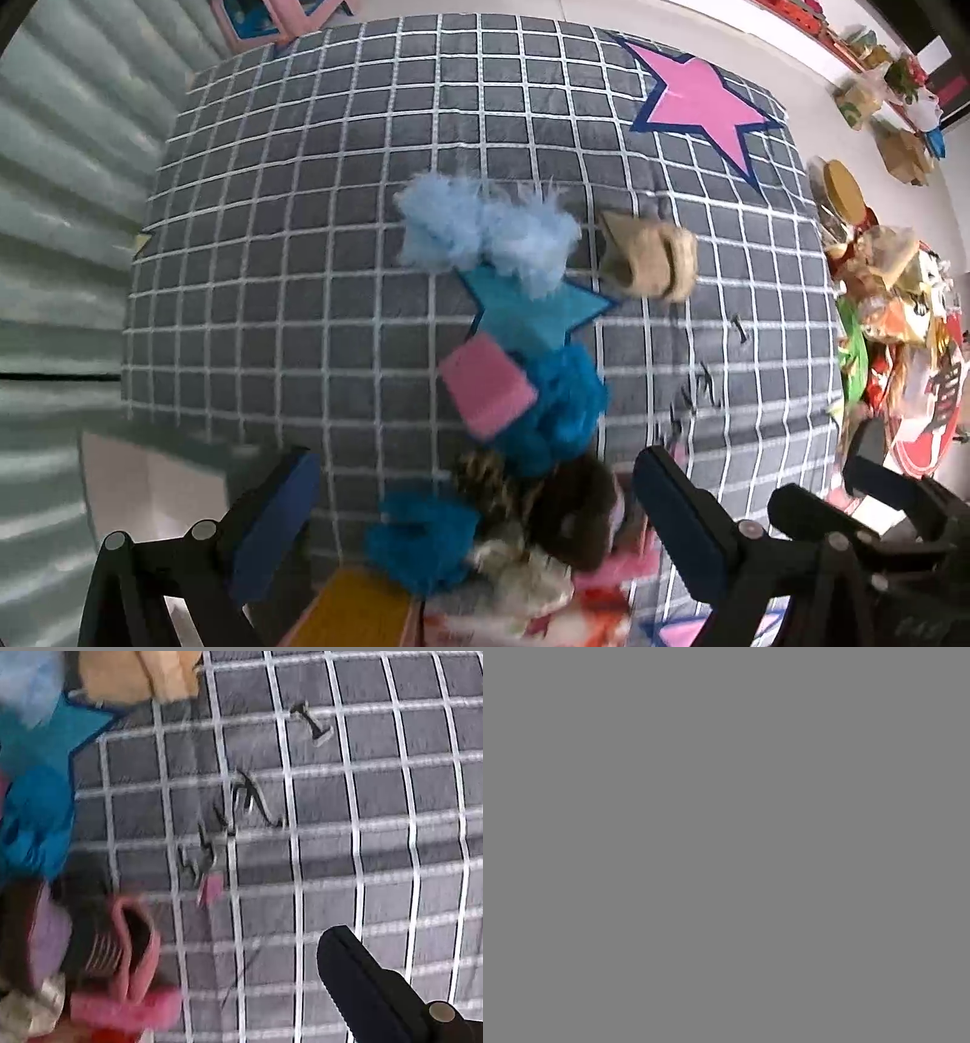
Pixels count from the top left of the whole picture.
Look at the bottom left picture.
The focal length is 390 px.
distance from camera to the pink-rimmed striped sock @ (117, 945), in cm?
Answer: About 22.4 cm
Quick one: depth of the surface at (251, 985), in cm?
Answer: About 27.6 cm
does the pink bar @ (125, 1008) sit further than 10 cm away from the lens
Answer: Yes
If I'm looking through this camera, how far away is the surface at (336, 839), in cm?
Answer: About 26.0 cm
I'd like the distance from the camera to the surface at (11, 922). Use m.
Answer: About 0.186 m
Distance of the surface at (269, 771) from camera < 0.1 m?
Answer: No
